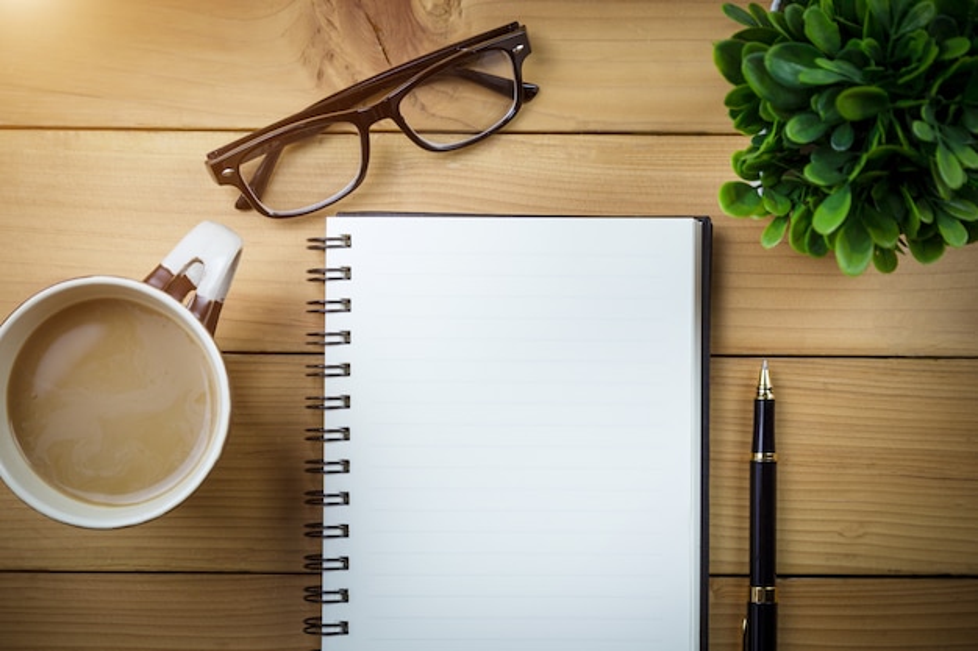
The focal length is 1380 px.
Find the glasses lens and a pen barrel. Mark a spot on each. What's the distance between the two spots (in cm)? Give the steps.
Glasses lens: pixel (305, 166), depth ≈ 56.6 cm
Pen barrel: pixel (763, 497), depth ≈ 54.6 cm
Offset across the image ≈ 22.7 cm
Depth offset = 56.6 − 54.6 = 2.0 cm
Straight-line distance = √(offset across the image² + depth offset²) = √(22.7² + 2.0²) = 22.8 cm
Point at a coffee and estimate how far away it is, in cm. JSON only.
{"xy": [111, 401], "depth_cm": 51.7}
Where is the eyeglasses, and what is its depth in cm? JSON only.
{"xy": [347, 117], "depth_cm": 55.0}
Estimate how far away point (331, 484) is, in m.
0.552
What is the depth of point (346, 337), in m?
0.552
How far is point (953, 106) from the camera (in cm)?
46.5
